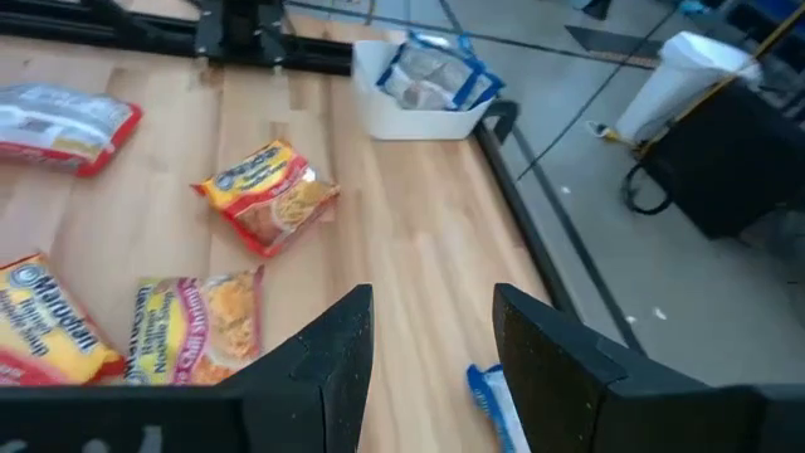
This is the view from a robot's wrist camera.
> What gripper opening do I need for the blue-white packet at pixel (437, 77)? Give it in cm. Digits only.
9.5
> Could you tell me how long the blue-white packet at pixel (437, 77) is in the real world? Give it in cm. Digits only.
16.9
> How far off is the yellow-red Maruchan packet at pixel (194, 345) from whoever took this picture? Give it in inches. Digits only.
12.7
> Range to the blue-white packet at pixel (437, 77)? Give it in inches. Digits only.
23.9
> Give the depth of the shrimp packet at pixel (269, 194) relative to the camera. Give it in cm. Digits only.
44.3
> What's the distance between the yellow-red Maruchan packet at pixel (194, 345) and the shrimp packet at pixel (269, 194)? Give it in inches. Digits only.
7.1
